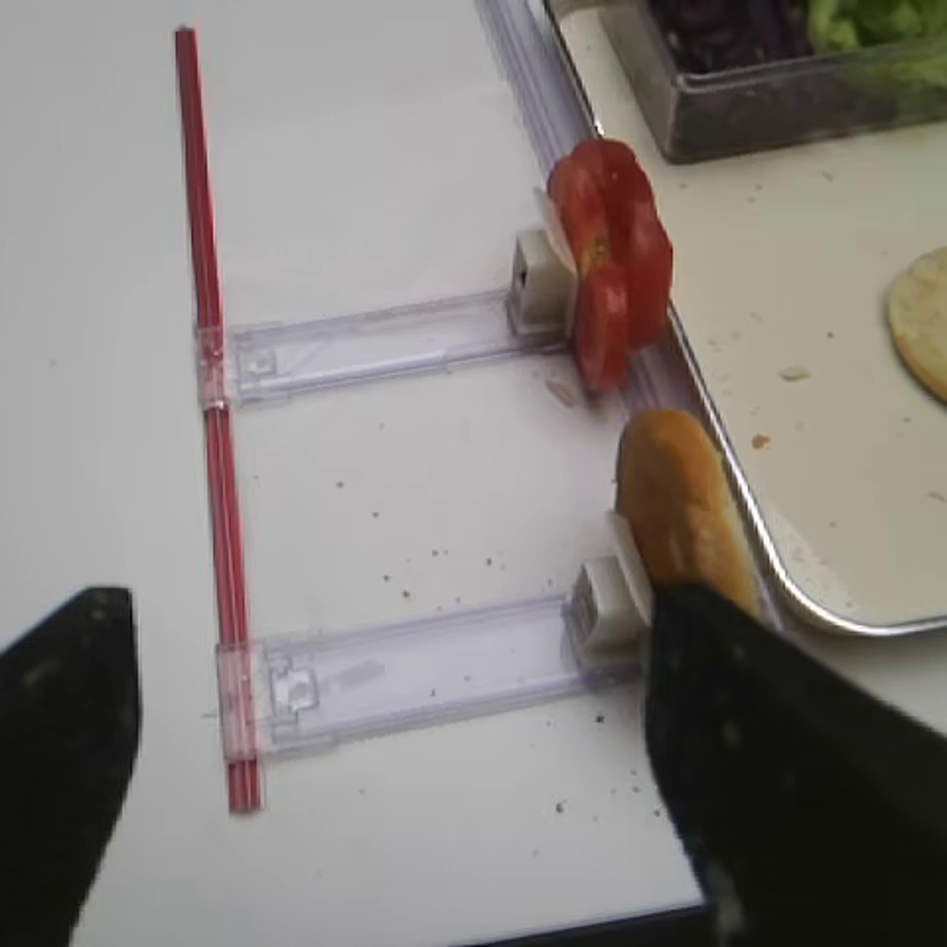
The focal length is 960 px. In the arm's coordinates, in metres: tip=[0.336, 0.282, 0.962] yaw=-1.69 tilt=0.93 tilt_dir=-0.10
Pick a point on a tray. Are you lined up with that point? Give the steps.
Tray: at (873, 492)
Where the gripper would land if lowered straight down: (404, 881)
Error right in the image ≈ 0.174 m
Error up in the image ≈ 0.128 m
Image right, in the arm's axes = (cos(yaw), sin(yaw)) = (cos(-1.69), sin(-1.69)) = (-0.119, -0.993)
Image up, in the arm's axes = (-sin(yaw), cos(yaw)) = (0.993, -0.119)
Move = error right × image right + error up × image up = 0.174 × (-0.119, -0.993) + 0.128 × (0.993, -0.119) = (0.106, -0.188) m
Goal = tip + move = (0.336, 0.282) + (0.106, -0.188) = (0.442, 0.094) m
Distance to move = √(0.106² + (-0.188)²) = 0.216 m
Lined up (within 0.02 m)? 0.216 ≥ 0.02, so no
